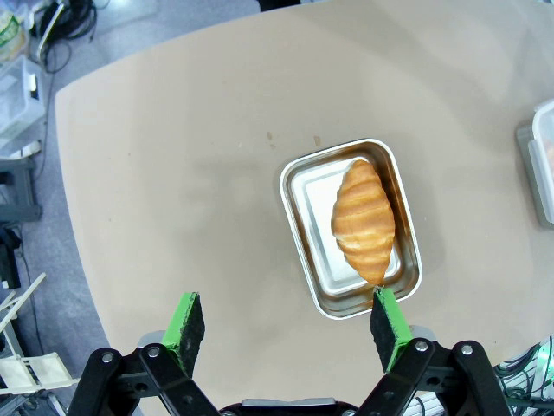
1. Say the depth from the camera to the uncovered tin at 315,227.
About 14.7 inches
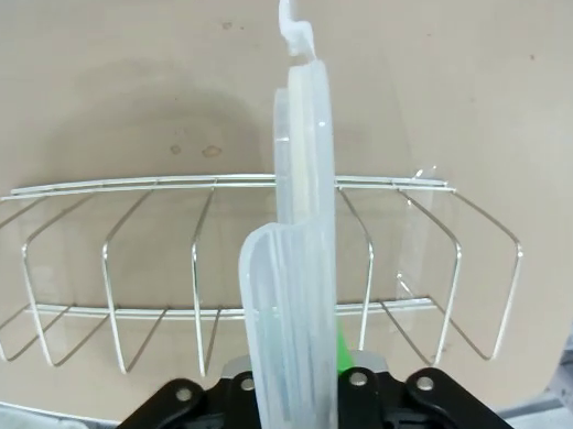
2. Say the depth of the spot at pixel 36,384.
About 11.0 inches
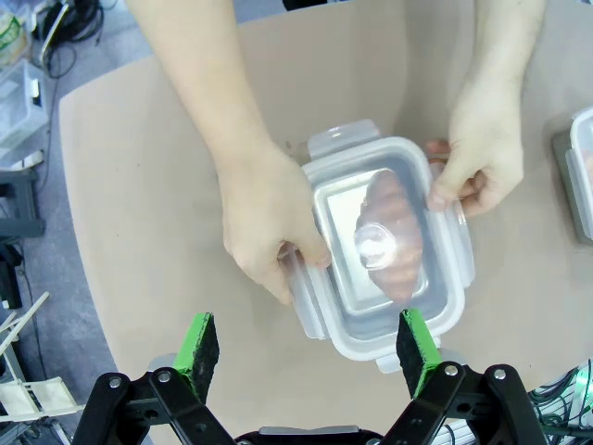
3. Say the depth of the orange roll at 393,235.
About 13.0 inches
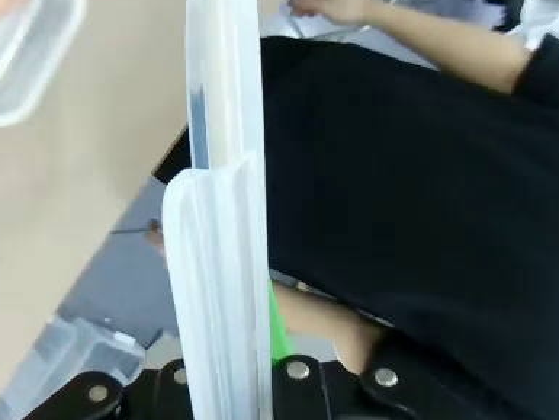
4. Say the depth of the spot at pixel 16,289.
About 19.2 inches
